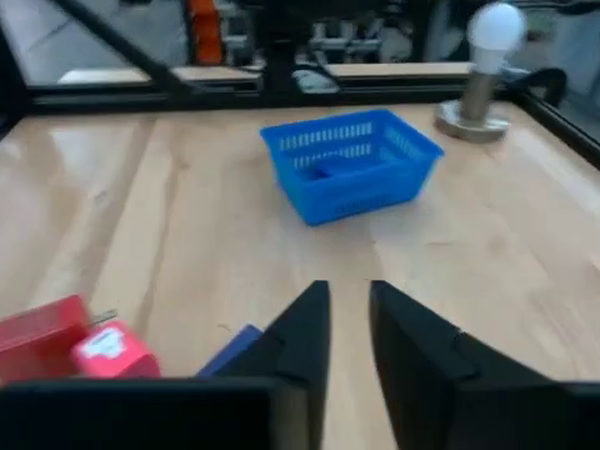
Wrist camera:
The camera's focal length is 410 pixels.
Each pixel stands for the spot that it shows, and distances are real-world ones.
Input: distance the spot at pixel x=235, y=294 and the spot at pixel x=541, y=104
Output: About 0.544 m, straight-line.
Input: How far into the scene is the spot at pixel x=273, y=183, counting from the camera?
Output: About 0.444 m.
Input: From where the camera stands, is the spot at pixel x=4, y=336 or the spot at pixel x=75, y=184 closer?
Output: The spot at pixel x=4, y=336, I think.
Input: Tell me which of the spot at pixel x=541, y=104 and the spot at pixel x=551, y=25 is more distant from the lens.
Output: The spot at pixel x=551, y=25, it's more distant.
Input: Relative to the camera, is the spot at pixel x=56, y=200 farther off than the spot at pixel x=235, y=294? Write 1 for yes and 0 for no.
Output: 1
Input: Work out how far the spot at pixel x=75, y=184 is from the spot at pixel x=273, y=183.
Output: Roughly 0.211 m in a straight line.
